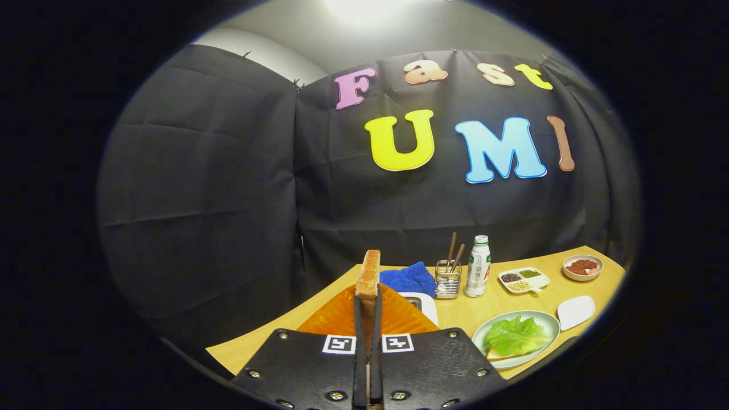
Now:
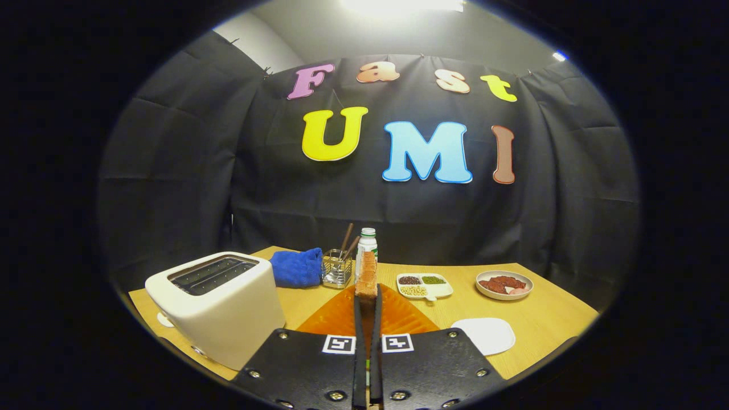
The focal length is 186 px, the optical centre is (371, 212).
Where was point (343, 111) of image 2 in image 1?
[407, 116]
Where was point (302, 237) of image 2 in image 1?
[392, 252]
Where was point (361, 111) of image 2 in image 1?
[426, 114]
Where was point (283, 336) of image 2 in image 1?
on the gripper
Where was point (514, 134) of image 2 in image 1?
[564, 122]
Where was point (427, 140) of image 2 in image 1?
[499, 138]
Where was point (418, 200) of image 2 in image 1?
[504, 199]
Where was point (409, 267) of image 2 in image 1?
[503, 265]
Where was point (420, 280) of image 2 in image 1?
[519, 275]
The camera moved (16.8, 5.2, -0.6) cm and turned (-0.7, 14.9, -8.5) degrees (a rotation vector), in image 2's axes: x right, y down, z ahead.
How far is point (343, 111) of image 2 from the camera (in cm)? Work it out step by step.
In image 1: (407, 116)
Lens distortion: too large to triangulate
Depth by eye ≈ 73.5 cm
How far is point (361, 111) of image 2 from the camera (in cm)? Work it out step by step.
In image 1: (426, 114)
Lens distortion: too large to triangulate
Depth by eye ≈ 72.2 cm
